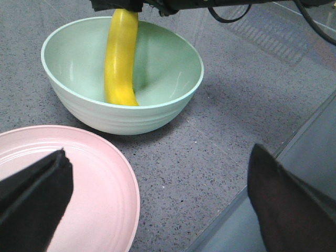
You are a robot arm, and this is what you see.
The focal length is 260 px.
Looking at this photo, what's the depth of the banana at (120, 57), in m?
Somewhere near 0.339 m.
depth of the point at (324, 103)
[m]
It's about 0.498 m away.
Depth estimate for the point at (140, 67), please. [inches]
16.3 in, roughly.
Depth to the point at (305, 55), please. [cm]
The depth is 63.3 cm.
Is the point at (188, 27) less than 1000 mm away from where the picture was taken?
yes
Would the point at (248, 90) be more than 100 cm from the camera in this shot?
no
